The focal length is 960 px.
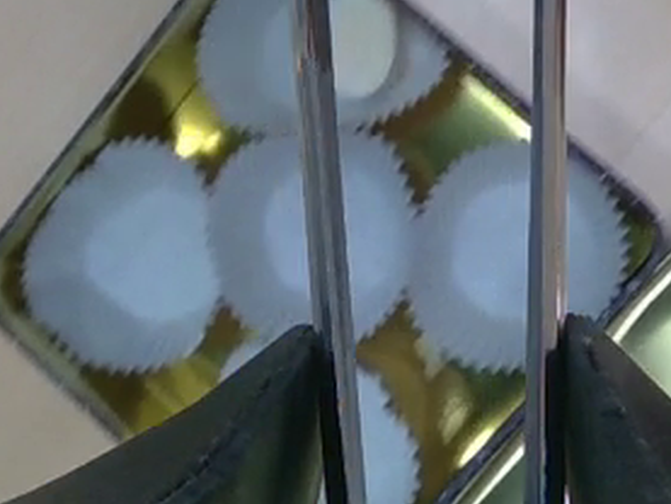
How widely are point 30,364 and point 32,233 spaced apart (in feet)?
0.233

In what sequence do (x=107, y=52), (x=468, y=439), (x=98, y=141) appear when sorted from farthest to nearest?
(x=107, y=52) > (x=98, y=141) > (x=468, y=439)

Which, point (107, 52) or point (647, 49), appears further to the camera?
point (107, 52)

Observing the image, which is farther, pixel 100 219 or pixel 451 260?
pixel 100 219

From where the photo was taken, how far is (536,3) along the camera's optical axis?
1.077 ft

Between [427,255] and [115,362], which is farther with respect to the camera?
[115,362]

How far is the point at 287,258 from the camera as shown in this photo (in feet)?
1.097

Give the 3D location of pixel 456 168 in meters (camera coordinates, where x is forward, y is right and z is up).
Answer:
(0.311, 0.040, 0.027)

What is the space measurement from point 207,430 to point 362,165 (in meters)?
0.225

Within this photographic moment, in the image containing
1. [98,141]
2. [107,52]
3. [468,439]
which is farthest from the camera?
[107,52]

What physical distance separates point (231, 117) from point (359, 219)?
60mm

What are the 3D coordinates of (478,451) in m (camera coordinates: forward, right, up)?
(0.312, 0.047, -0.065)

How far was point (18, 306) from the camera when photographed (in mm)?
351

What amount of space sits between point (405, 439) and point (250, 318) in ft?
0.222

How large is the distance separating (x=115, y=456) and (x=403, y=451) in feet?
0.762

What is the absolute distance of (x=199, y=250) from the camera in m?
0.346

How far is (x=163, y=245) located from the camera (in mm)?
352

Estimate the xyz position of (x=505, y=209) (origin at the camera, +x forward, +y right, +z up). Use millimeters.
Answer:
(311, 56, 14)

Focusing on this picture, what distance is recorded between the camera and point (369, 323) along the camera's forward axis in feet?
1.062

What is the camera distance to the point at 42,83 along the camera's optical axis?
1.283 feet

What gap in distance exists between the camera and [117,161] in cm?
34.9

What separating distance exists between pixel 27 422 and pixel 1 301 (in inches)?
2.87

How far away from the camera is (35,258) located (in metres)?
0.354
